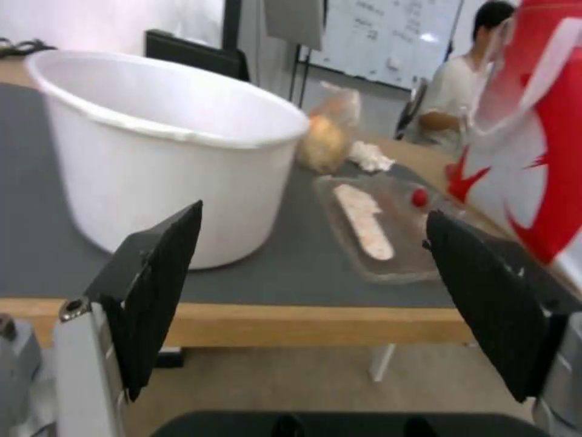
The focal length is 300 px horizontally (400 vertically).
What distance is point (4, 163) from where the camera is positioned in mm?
289

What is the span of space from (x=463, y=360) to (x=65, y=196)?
1.729 m

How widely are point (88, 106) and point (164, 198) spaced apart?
6.1 centimetres

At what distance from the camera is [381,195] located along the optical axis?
18.11 inches

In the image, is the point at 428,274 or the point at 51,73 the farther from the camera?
the point at 428,274

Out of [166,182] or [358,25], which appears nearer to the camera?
[166,182]

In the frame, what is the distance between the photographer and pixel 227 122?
364mm

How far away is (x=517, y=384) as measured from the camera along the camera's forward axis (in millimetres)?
79

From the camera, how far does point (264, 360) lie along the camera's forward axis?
1224 mm

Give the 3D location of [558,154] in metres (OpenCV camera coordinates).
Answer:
(0.360, -0.066, 0.392)

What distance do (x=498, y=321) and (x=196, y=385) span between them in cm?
115.5

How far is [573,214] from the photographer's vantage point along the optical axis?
375 millimetres

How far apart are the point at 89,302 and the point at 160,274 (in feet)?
0.068

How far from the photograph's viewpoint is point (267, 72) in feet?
9.531

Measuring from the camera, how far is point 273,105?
0.332 meters

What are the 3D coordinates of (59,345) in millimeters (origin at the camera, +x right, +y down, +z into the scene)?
(-53, 22, 67)

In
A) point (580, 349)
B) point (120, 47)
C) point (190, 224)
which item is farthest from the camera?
point (120, 47)

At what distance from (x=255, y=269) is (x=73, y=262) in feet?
0.464

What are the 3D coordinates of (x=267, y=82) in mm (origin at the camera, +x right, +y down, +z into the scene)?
(-236, -1030, 2934)

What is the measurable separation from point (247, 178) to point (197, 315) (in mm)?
87

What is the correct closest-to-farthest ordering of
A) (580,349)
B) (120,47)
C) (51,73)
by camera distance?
(580,349) < (51,73) < (120,47)

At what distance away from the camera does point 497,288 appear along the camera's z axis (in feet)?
0.276

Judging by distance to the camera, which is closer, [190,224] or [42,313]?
[190,224]
